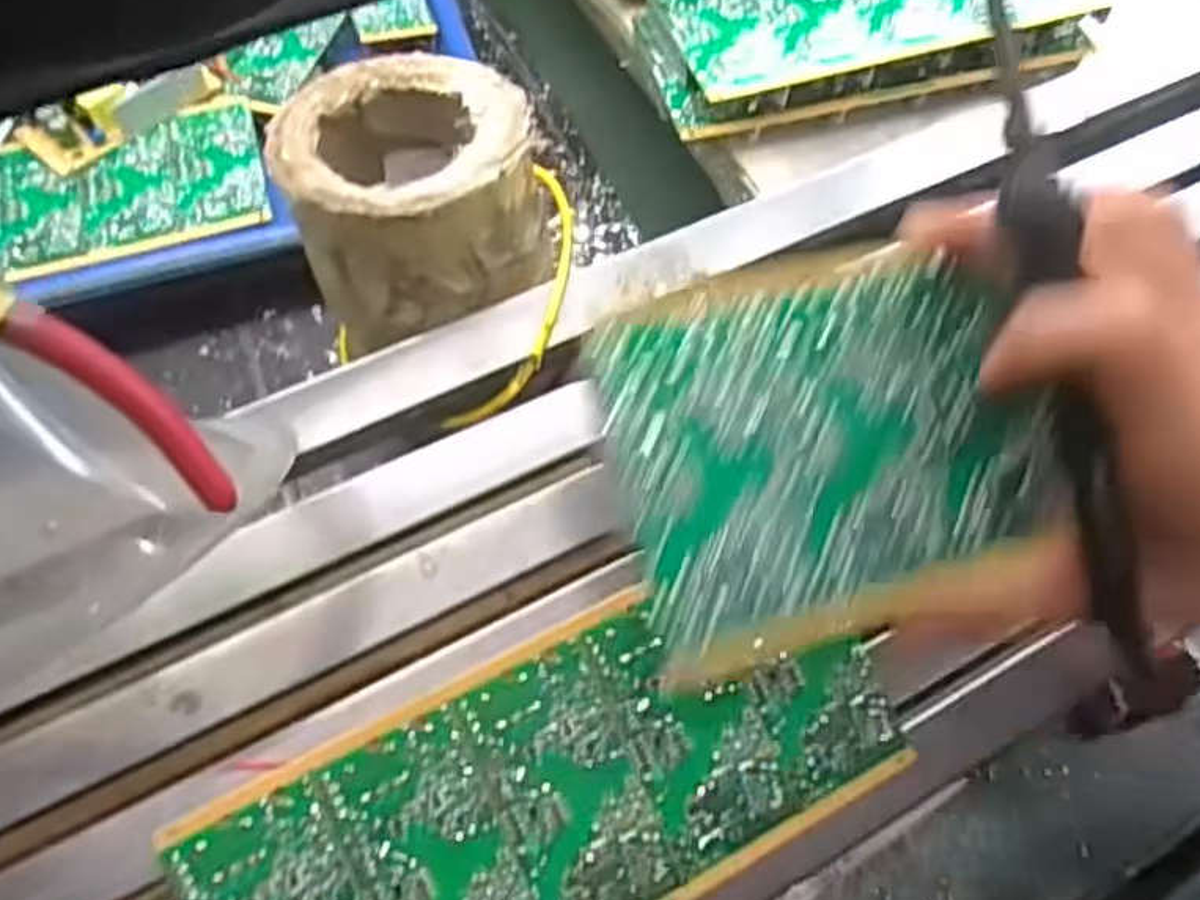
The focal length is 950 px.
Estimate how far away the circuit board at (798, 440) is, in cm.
26.0
